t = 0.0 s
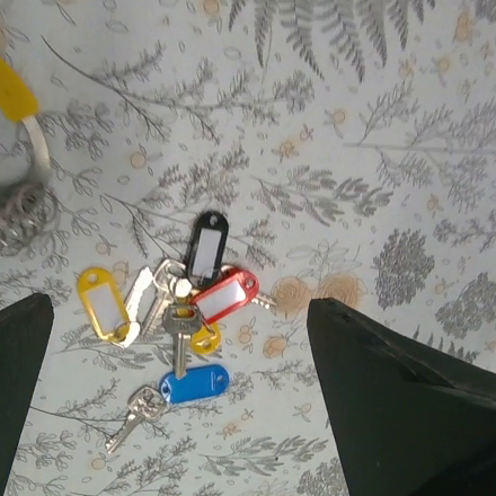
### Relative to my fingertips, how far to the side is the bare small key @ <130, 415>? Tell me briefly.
Probably 0.035 m to the left.

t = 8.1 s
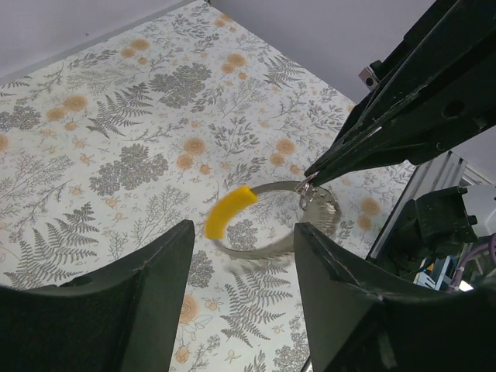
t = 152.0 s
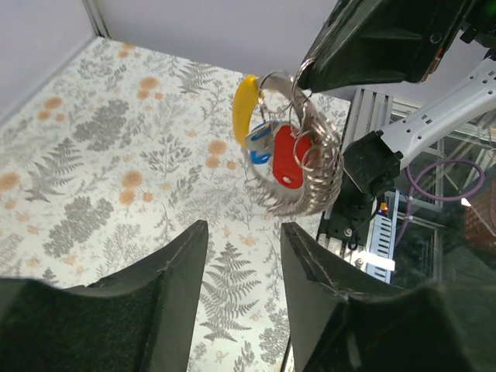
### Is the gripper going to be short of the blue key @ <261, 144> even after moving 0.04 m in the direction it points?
Yes

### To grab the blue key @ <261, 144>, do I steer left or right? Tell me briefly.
Right, I think.

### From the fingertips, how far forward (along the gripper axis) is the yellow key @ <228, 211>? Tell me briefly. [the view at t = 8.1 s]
The yellow key @ <228, 211> is 0.031 m ahead.

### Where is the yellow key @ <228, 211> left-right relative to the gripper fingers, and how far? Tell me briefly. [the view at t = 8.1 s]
I'd say 0.009 m to the left.

